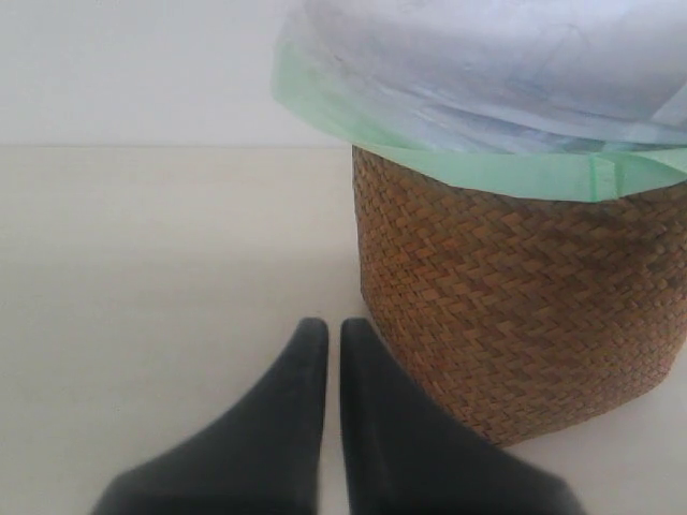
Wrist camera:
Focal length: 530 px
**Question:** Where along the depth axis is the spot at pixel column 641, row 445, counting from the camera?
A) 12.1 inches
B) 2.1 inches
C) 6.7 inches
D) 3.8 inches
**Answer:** A) 12.1 inches

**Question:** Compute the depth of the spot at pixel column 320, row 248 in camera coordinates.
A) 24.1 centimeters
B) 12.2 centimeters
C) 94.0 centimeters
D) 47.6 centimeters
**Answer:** D) 47.6 centimeters

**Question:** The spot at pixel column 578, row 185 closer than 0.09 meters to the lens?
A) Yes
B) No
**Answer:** B) No

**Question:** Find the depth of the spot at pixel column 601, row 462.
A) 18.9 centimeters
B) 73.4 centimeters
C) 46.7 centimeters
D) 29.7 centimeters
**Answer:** D) 29.7 centimeters

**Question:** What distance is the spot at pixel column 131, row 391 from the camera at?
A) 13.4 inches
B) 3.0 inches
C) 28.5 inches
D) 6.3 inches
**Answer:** A) 13.4 inches

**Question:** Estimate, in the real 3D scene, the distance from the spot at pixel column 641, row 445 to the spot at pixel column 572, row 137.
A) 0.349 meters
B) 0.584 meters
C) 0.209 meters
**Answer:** C) 0.209 meters

